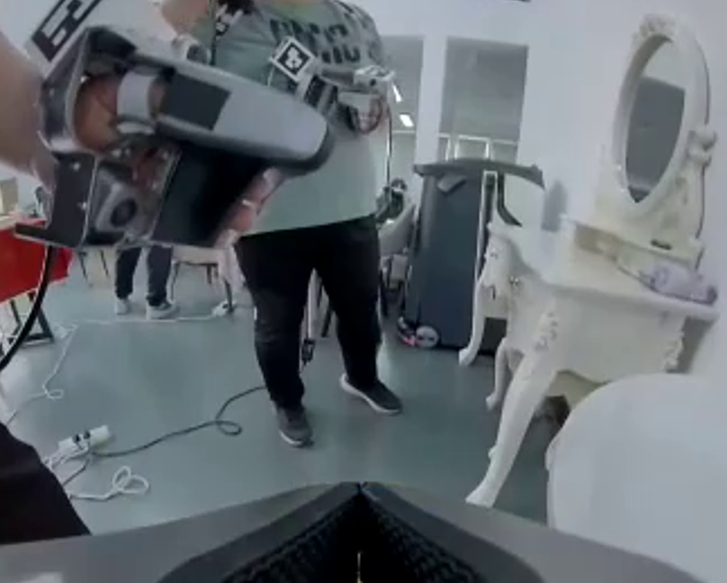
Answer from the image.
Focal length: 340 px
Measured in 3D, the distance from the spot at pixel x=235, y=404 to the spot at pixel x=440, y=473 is 89.5 centimeters.
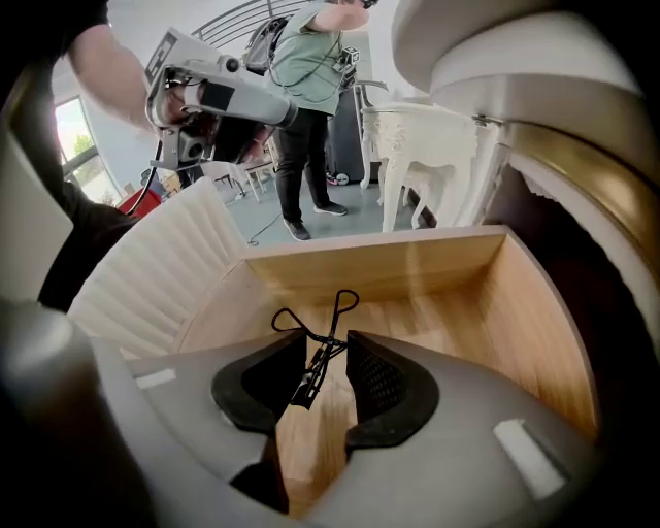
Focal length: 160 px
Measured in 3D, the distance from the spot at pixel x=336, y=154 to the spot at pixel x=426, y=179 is 107.4 centimeters.
